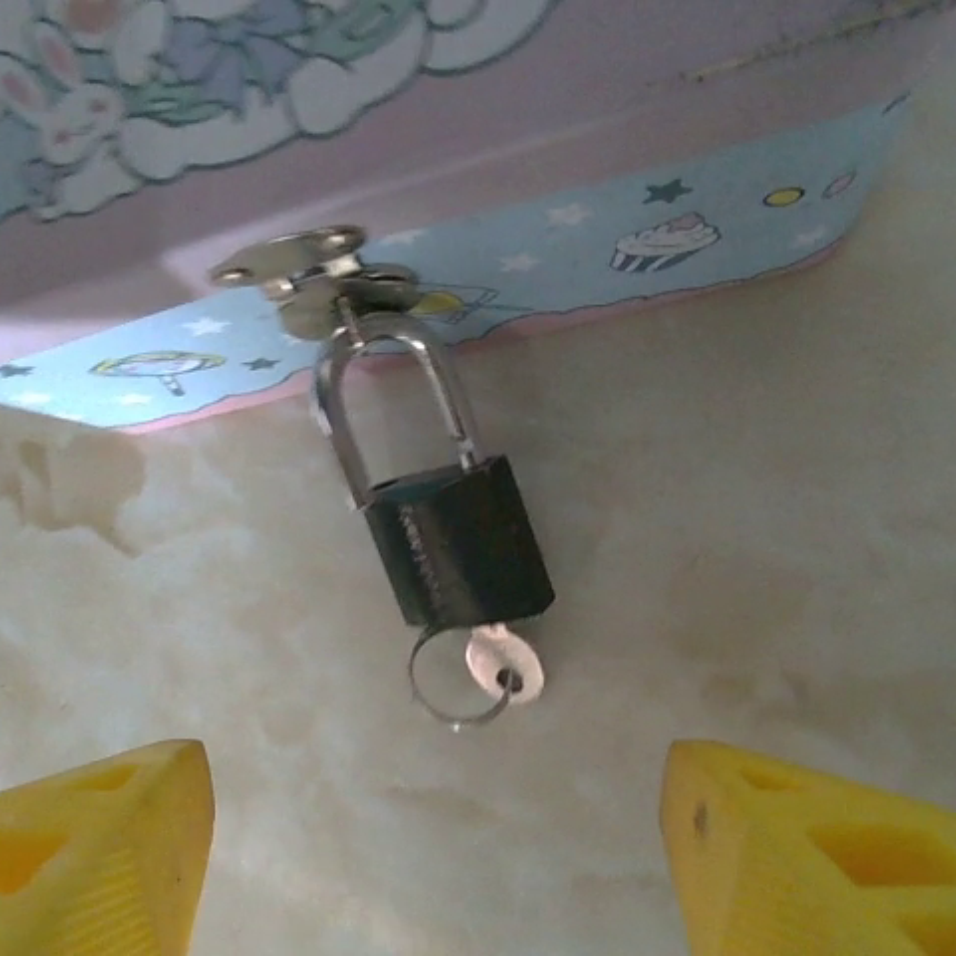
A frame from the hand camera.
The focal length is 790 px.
Closer to the gripper's fingertips: the padlock near (459,538) or the pale blue cartoon tin near (393,120)?
the padlock
Do the jaws appear to the right of the key near (496,668)? Write 1 for yes and 0 for no.
0
To reach the pale blue cartoon tin near (393,120), which vertical direction in the picture must the key near (496,668) travel?
up
The pale blue cartoon tin near (393,120) is the target. Does the key near (496,668) need to go farther from the camera or closer to it to reach it? Answer with one word.
closer
